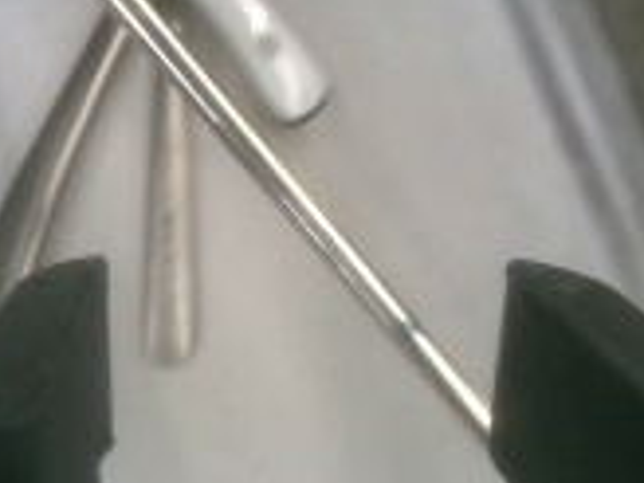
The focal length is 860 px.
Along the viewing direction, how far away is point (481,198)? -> Approximately 243mm.
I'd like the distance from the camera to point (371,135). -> About 242mm from the camera.
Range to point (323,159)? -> It's 237mm away.
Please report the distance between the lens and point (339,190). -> I'd estimate 236mm.
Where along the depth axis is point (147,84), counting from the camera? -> Looks like 233mm.
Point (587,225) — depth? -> I'd say 248mm.
